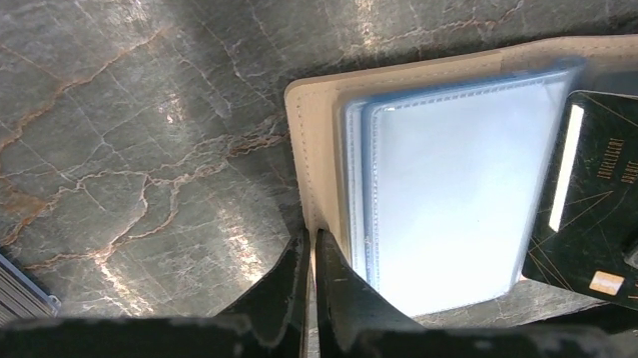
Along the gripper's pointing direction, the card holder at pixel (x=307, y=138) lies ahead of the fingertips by 0.4in.
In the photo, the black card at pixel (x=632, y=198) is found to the right of the gripper.
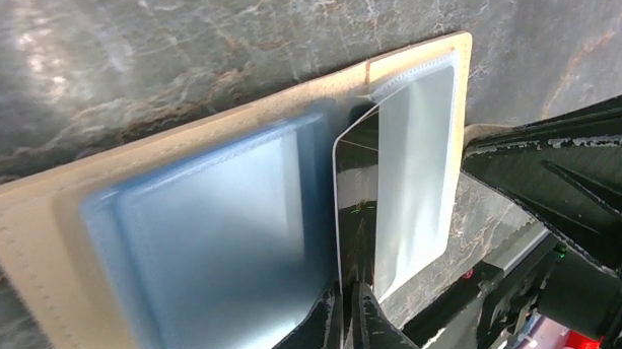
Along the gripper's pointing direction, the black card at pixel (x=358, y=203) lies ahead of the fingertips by 0.8in.
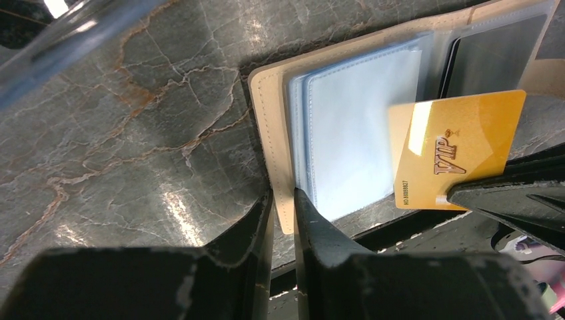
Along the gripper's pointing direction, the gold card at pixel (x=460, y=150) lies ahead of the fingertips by 0.6in.
